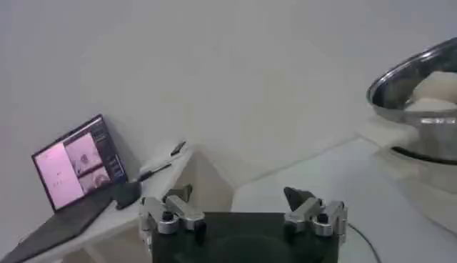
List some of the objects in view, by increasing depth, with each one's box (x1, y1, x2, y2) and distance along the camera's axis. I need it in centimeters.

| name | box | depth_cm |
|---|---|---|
| white foam block | [356, 115, 418, 147] | 32.2 |
| white foam block | [405, 98, 457, 111] | 33.3 |
| white foam block | [413, 71, 457, 103] | 38.0 |
| metal bowl | [367, 38, 457, 161] | 43.0 |
| black computer mouse | [113, 182, 141, 210] | 60.9 |
| black pen | [136, 163, 171, 182] | 73.7 |
| open laptop | [1, 115, 127, 263] | 86.5 |

